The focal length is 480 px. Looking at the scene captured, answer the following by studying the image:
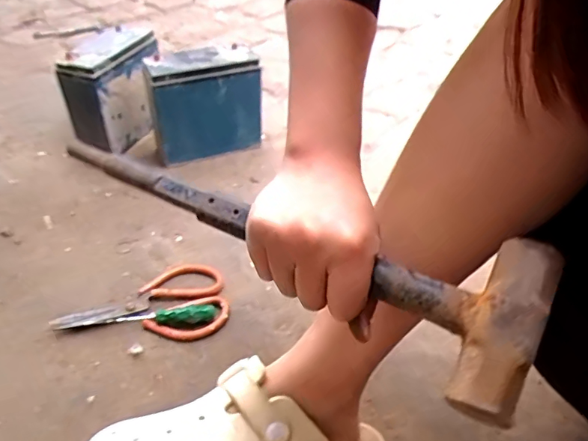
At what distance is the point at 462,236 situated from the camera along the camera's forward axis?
0.322 meters

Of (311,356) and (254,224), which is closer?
(254,224)

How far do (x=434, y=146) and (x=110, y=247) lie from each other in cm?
50.6

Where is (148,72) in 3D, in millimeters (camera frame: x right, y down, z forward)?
(-214, -219, 710)

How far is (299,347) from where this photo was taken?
404 mm

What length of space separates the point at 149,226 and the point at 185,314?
18.3 centimetres

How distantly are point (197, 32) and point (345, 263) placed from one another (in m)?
1.156

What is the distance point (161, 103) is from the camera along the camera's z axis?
73.6cm

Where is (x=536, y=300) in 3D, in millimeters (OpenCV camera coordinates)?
(135, 44, 267)

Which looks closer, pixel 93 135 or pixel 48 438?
pixel 48 438

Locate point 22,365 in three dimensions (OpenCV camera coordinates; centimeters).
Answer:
(-29.9, 16.0, 53.7)

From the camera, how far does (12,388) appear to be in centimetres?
51.8

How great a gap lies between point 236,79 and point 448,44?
0.789m

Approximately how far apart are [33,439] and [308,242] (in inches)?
15.42

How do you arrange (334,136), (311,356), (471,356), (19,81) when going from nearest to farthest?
(471,356) < (334,136) < (311,356) < (19,81)

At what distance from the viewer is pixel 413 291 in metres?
0.288

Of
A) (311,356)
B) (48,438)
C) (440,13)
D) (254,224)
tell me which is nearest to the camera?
(254,224)

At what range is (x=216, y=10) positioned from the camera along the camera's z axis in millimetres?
1347

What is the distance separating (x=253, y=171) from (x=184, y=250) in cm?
21.7

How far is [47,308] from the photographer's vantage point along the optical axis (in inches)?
23.20

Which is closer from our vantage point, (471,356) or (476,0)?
(471,356)

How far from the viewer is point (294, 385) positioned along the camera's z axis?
1.306ft

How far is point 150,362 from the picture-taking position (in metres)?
0.543
